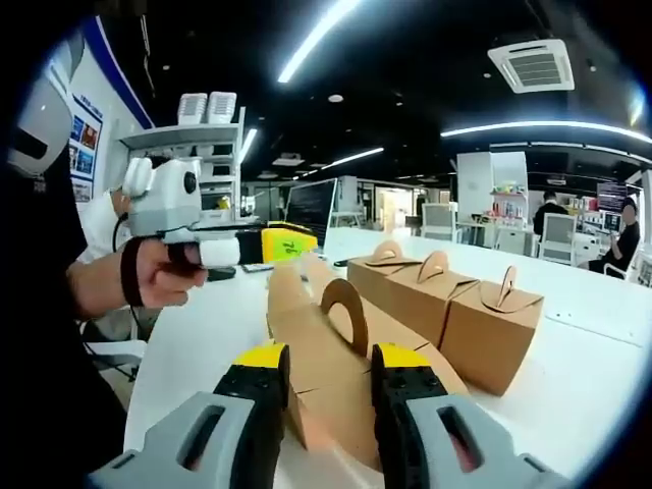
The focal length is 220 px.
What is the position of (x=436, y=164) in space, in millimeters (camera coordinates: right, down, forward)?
(2698, -2067, 4691)

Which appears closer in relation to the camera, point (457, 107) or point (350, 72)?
point (350, 72)

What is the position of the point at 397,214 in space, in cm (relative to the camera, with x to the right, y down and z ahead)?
(170.8, -79.7, 519.3)

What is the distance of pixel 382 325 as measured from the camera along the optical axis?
0.141 m

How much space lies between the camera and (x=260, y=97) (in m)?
2.536

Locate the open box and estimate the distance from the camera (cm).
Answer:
[326,356], 11.7 cm

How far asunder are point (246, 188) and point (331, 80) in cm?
387.4

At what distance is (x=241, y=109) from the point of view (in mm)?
1640

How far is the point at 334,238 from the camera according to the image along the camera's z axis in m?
1.082

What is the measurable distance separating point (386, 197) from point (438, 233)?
297.7cm

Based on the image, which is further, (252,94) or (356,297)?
(252,94)

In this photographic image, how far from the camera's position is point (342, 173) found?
17.504 feet

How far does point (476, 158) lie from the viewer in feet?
12.386

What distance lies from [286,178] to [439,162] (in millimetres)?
4028

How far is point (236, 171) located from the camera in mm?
1843

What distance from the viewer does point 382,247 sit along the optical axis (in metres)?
0.332

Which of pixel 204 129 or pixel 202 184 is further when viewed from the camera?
pixel 202 184

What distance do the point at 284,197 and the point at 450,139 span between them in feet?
13.949
